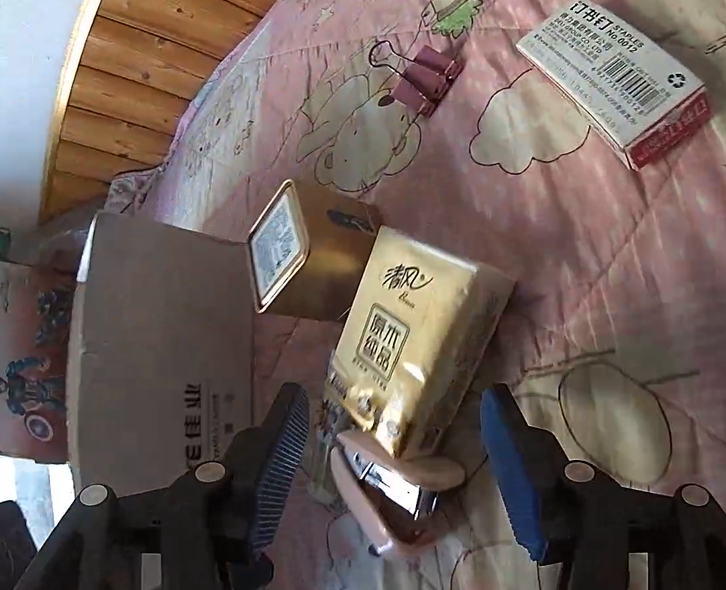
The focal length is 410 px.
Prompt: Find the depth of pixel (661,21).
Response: Maybe 0.097 meters.

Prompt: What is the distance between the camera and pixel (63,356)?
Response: The depth is 0.745 meters.

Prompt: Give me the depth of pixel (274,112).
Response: That's 0.317 meters.

